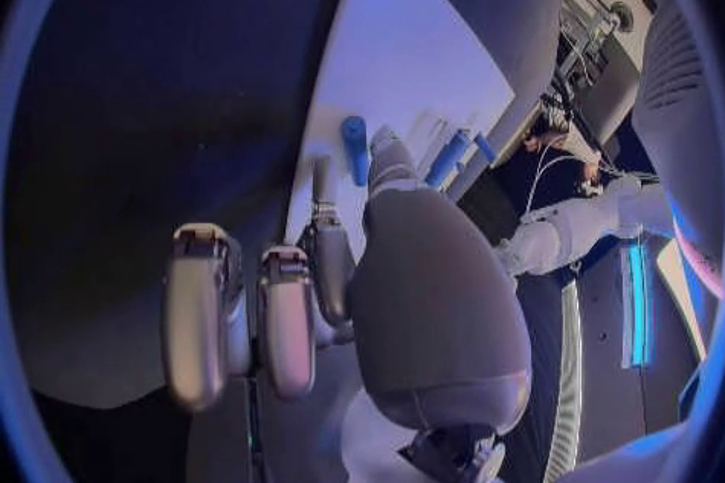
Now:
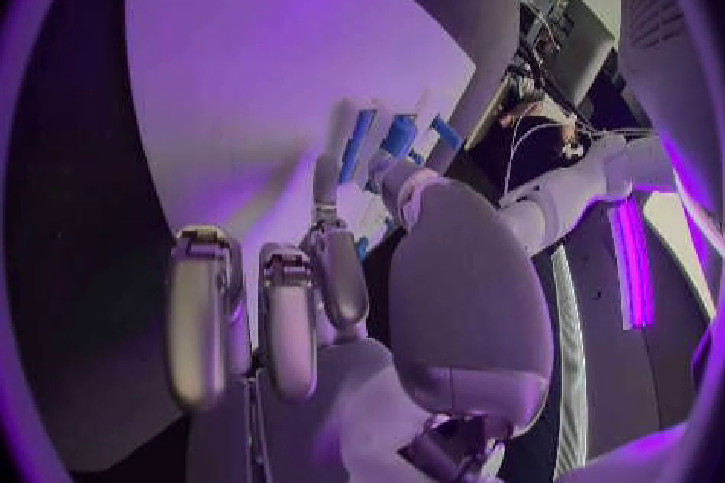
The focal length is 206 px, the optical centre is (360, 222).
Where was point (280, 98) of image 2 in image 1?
[393, 99]
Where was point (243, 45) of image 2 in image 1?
[387, 57]
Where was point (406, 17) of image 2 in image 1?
[475, 56]
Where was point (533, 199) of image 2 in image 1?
[551, 221]
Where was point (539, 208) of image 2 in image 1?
[555, 230]
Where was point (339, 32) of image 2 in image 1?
[436, 62]
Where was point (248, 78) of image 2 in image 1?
[382, 80]
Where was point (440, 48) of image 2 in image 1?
[491, 79]
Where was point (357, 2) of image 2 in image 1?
[451, 43]
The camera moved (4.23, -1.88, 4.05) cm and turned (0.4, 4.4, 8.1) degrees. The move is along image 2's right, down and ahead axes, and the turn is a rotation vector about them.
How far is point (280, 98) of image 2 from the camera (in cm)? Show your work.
Same point in image 1: (393, 99)
Lens distortion: too large to triangulate
Estimated depth ≈ 9.0 cm
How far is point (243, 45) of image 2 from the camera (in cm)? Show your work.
Same point in image 1: (387, 57)
Lens distortion: too large to triangulate
Estimated depth ≈ 6.1 cm
